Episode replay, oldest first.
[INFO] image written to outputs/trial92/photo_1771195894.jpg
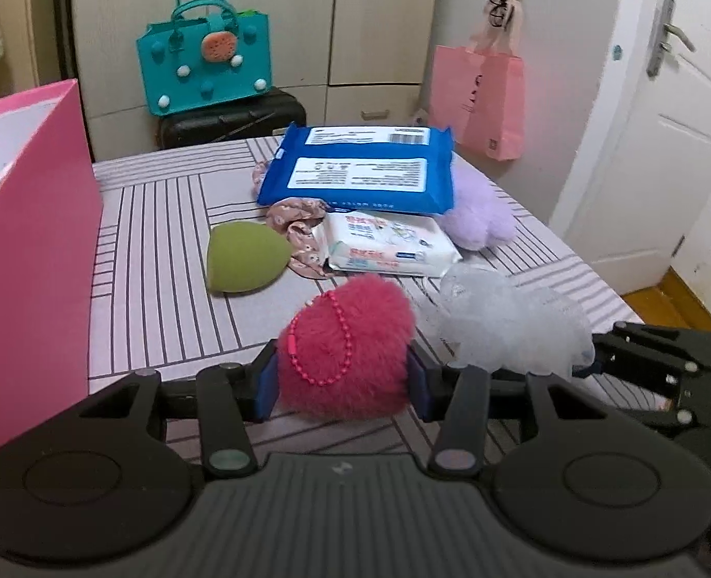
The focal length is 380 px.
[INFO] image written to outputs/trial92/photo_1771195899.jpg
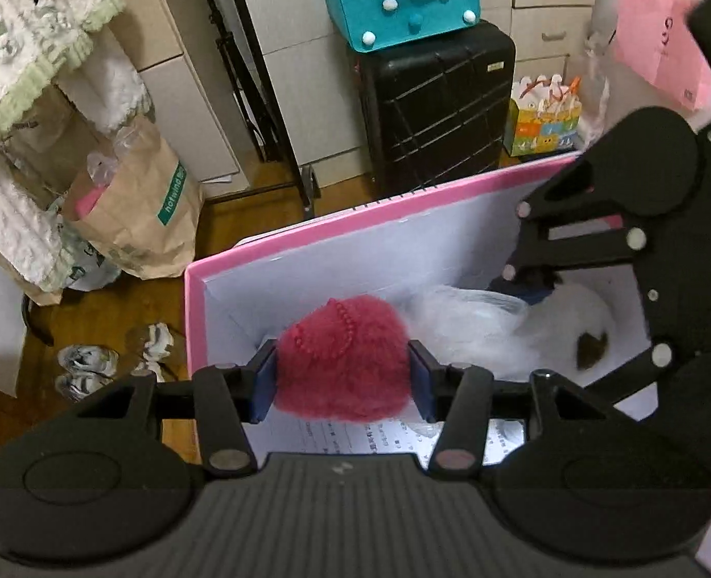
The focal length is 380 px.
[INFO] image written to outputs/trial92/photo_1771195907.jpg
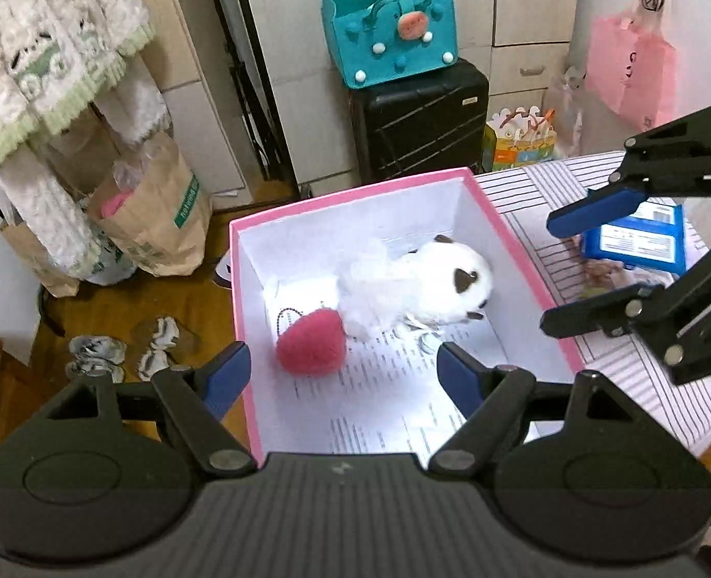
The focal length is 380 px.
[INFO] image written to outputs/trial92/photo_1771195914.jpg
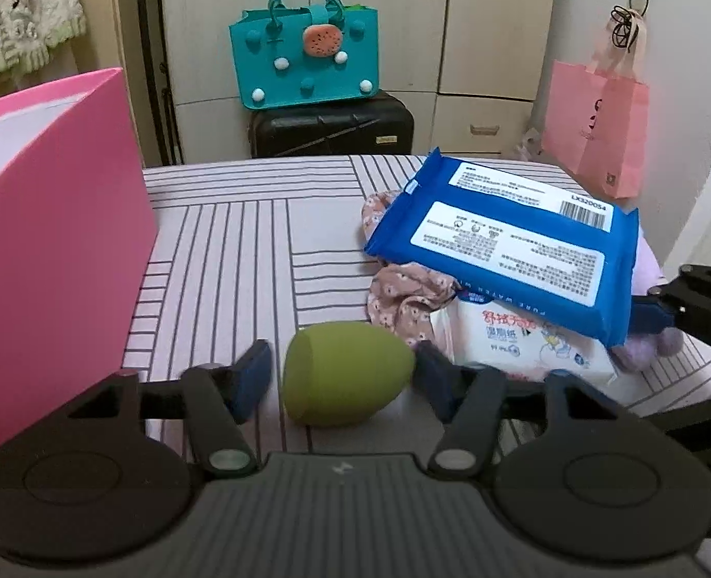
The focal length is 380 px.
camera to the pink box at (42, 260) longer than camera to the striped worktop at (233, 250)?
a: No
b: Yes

a

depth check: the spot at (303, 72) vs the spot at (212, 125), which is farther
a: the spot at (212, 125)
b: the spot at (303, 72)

a

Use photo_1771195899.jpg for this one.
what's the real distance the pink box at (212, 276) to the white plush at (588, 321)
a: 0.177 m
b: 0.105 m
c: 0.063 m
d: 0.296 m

a

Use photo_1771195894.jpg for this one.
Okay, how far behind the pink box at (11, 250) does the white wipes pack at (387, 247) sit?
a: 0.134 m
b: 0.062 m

a

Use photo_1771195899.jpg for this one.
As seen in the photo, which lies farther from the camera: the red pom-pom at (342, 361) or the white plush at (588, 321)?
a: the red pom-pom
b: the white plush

b

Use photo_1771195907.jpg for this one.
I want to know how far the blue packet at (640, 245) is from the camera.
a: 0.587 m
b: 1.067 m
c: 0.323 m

c

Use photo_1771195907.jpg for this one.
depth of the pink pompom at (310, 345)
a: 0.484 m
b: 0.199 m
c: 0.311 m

c

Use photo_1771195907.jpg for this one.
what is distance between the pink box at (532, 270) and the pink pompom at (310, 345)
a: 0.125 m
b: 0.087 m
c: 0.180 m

c

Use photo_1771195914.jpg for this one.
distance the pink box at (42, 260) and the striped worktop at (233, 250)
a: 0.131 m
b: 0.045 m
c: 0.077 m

a

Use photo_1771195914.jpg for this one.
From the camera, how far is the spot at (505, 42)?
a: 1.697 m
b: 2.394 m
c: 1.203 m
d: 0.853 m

d

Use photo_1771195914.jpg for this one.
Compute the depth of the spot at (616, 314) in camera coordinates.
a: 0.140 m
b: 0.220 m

a

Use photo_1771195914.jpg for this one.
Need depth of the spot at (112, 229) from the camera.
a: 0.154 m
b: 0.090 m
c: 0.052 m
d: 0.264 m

a

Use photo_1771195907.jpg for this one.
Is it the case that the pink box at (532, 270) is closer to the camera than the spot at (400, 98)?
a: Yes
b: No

a

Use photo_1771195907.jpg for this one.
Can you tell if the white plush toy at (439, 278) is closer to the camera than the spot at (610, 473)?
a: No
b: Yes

a

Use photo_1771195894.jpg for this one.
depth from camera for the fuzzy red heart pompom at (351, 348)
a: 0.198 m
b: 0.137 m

b

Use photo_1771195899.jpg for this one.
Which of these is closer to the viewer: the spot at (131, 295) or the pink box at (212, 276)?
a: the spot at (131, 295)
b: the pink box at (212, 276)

b

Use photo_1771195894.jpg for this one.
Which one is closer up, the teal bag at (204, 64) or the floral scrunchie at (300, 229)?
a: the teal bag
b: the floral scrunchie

b

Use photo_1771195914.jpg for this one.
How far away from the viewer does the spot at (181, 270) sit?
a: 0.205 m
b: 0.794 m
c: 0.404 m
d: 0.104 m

a

